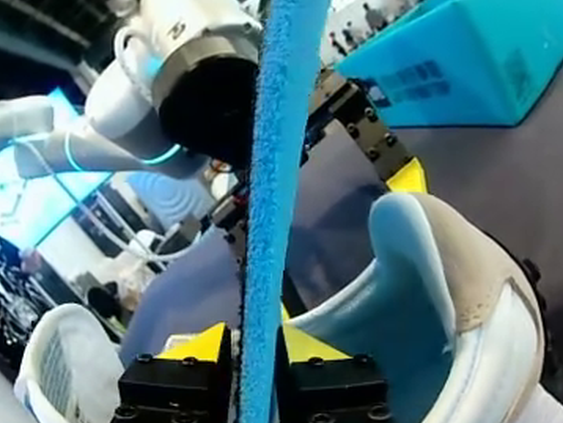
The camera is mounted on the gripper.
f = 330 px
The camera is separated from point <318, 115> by 19.8 cm.
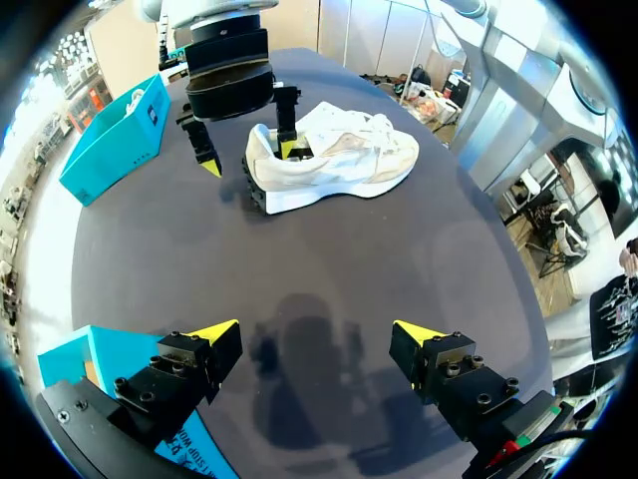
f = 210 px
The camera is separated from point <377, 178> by 29.6 cm.
